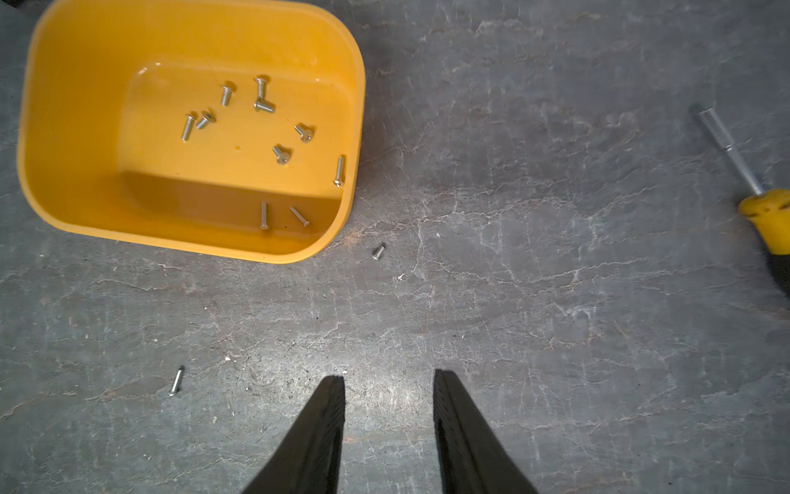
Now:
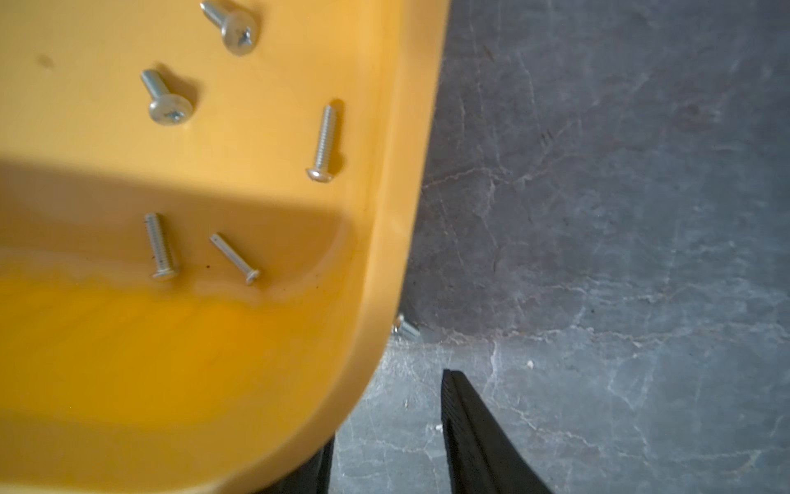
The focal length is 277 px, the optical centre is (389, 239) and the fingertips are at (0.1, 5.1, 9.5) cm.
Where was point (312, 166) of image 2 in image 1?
[335, 179]
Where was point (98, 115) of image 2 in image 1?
[250, 163]
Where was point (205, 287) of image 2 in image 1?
[281, 233]
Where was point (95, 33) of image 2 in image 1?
[251, 135]
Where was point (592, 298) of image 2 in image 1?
[459, 196]
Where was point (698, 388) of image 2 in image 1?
[528, 237]
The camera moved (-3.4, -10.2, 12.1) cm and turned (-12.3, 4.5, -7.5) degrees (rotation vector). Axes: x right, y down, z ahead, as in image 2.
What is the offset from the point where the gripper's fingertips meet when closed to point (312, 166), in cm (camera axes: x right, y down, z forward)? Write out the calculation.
Same point in image 1: (335, 179)
Lens distortion: small, but non-square pixels can throw off triangulation
Estimated depth ≈ 9.8 cm
Right of the camera ≈ -2.7 cm
Down from the camera ≈ -2.4 cm
Offset = (right, down, depth) − fingertips = (-2.7, -2.4, 9.8) − (0.1, 5.1, 9.5) = (-2.8, -7.5, 0.3) cm
Between the fingers? no
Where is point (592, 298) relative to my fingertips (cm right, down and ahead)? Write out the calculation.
Same point in image 1: (459, 196)
Lens distortion: small
Without the rotation = (459, 196) rotated by (12.3, -4.5, 7.5) degrees = (449, 142)
Disparity in y = 142 − 298 = -156 px
Pixels from centre = 142 − 239 = -97 px
Depth = (focal length × move down − pixels from centre × move ahead) ÷ disparity = (277 × (-10.2) − (-97) × 12.1) ÷ (-156) = (-2825.4 − (-1173.7)) ÷ (-156) = -1651.7 ÷ (-156) = 10.6 cm
Right of the camera ≈ 7.8 cm
Down from the camera ≈ 2.1 cm
Offset = (right, down, depth) − fingertips = (7.8, 2.1, 10.6) − (0.1, 5.1, 9.5) = (7.7, -3.0, 1.1) cm
Between the fingers? no
